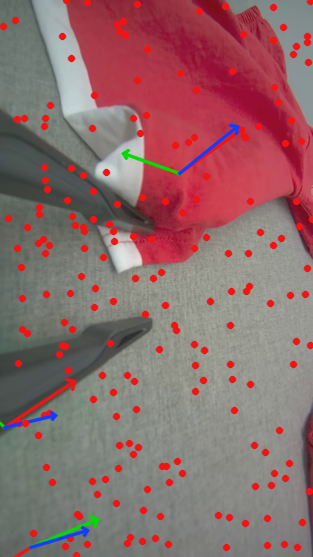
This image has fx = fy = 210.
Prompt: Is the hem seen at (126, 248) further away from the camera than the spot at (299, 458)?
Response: No.

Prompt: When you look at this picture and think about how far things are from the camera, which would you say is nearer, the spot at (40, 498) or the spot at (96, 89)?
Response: spot at (40, 498)

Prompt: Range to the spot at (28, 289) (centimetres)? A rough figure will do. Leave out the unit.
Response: 8

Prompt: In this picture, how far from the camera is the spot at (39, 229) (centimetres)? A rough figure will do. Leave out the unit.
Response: 8

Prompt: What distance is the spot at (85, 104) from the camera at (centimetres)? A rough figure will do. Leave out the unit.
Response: 10

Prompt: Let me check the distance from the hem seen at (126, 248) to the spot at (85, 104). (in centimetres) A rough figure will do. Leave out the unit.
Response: 8

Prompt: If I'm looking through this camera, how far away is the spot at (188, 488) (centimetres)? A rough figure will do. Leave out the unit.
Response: 10

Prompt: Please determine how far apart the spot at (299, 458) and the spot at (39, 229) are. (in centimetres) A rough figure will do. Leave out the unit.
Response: 22

